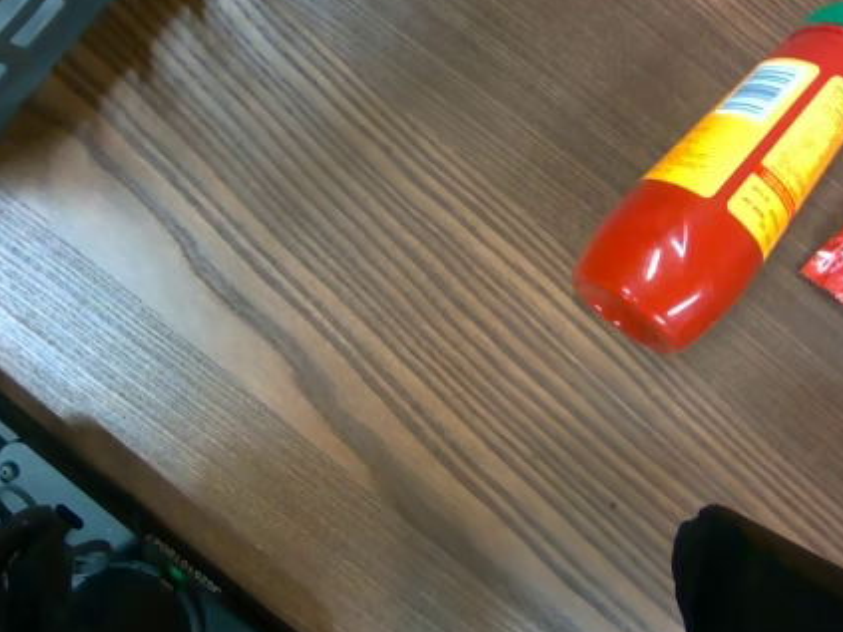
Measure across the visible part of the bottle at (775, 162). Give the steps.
Physical size ≈ 5.0 cm
Edge pixels: (716, 110), (810, 192)
Size in the image = √((810 − 716)² + (192 − 110)²) = 125 px
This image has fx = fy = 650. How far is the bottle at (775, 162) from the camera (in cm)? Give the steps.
Depth = focal length × physical size / size in the image = 650 × 5.0 / 125 = 26.0 cm
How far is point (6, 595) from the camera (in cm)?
8.1
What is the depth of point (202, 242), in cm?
31.6
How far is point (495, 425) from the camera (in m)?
0.317
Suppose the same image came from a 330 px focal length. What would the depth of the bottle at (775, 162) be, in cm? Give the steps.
Depth = focal length × physical size / size in the image = 330 × 5.0 / 125 = 13.2 cm
